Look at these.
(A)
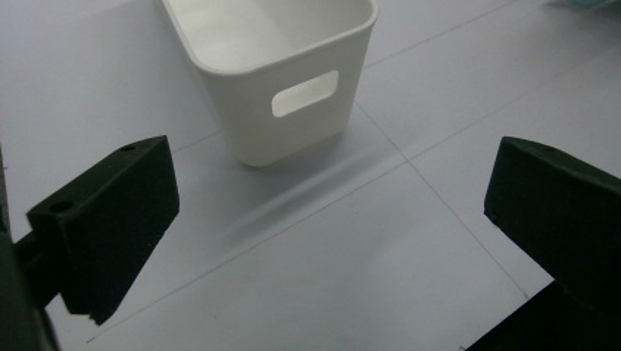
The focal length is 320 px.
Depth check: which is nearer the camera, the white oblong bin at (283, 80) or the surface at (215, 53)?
The white oblong bin at (283, 80) is in front.

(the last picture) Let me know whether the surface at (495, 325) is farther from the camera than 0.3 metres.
no

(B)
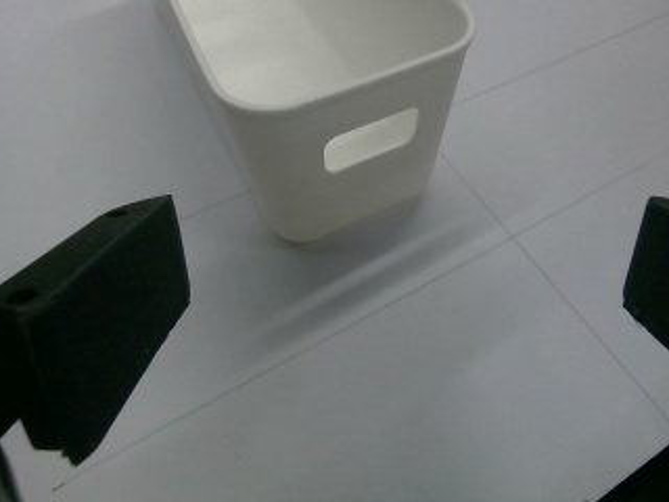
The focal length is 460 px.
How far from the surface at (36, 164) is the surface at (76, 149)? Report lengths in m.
I get 0.021 metres.

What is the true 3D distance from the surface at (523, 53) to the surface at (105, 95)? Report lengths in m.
Straight line: 0.268 metres.

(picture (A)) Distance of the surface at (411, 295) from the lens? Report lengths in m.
0.181 metres, roughly.

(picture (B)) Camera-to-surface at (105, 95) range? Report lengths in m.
Roughly 0.291 metres from the viewpoint.

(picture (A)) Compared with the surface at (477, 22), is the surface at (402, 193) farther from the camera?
no

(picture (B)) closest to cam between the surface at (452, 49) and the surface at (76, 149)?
The nearer one is the surface at (452, 49).

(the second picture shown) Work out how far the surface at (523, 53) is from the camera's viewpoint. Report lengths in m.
I'd estimate 0.290 metres.

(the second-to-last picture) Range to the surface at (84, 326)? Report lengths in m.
0.174 metres.

